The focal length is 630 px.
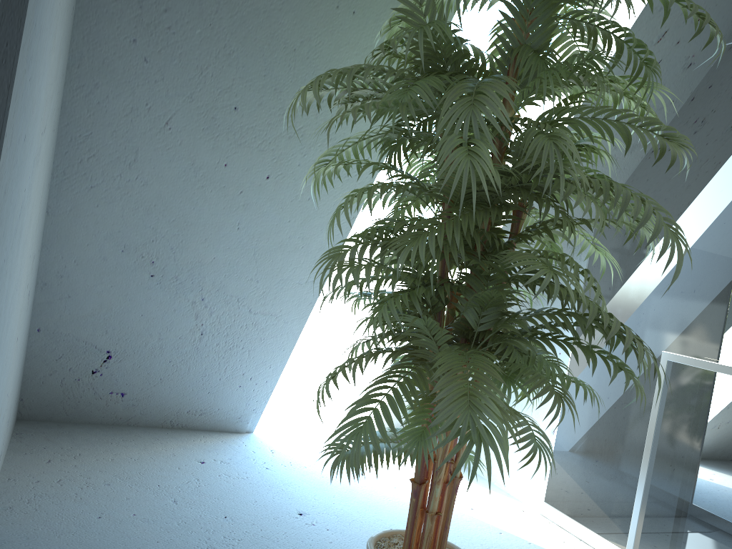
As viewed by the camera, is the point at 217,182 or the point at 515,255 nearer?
the point at 515,255

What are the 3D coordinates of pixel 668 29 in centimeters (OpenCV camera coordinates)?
(111, -90, 233)

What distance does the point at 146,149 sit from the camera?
2181 millimetres

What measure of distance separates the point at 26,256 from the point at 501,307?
1.25 m

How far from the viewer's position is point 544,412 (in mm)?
2996

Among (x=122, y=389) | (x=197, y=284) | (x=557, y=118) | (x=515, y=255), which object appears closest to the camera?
(x=515, y=255)

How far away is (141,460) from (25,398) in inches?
25.1

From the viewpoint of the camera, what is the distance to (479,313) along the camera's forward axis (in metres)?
1.53

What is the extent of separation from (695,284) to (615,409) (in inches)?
24.0

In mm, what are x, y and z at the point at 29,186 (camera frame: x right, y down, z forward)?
(-741, -195, 1397)

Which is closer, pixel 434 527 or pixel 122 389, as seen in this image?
pixel 434 527

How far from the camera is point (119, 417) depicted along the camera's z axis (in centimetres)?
305

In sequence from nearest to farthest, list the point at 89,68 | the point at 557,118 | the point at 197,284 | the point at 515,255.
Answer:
the point at 515,255 → the point at 557,118 → the point at 89,68 → the point at 197,284

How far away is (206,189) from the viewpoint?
7.67 ft

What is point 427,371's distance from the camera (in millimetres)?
1521

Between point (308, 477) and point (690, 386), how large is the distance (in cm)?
161

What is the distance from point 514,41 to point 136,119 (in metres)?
1.25

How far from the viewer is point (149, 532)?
2042 millimetres

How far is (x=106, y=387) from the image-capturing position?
114 inches

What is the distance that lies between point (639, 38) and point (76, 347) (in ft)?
8.39

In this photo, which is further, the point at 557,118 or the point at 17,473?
the point at 17,473

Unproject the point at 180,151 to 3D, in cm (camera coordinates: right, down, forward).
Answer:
(-65, -43, 221)

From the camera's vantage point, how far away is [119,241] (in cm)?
240
